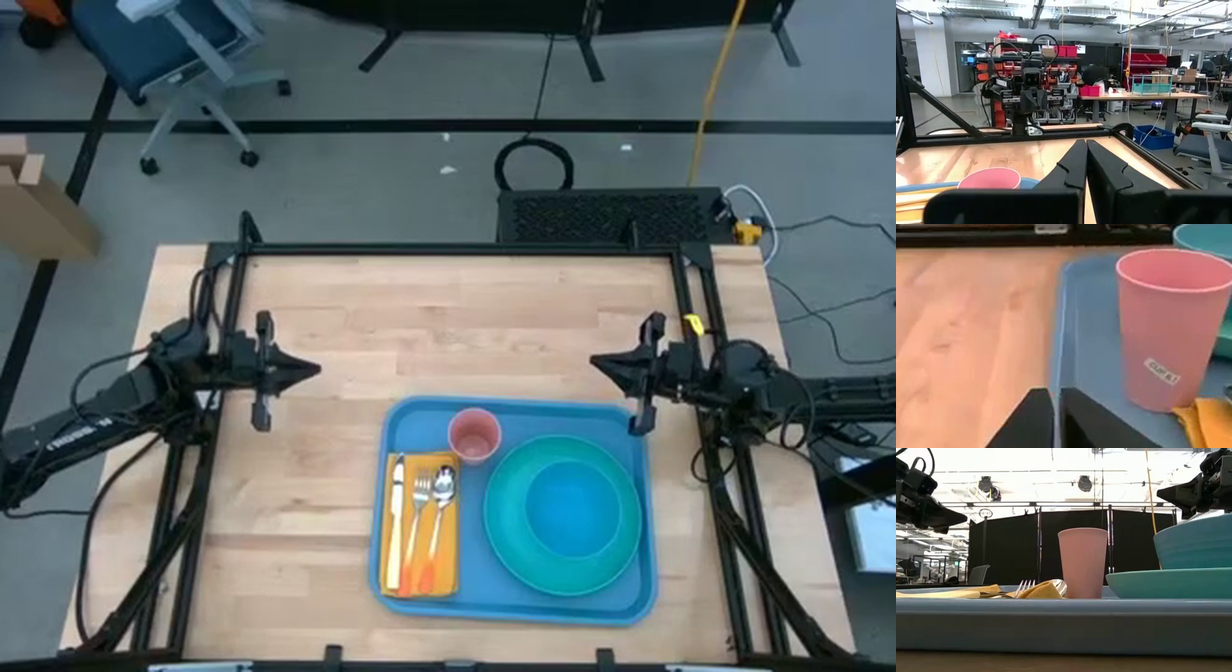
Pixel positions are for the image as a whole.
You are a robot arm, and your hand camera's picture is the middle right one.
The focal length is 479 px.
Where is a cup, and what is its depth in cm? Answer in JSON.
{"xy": [1170, 327], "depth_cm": 32.5}
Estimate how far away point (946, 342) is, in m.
0.479
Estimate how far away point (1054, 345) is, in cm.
43.2
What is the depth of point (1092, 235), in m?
0.735
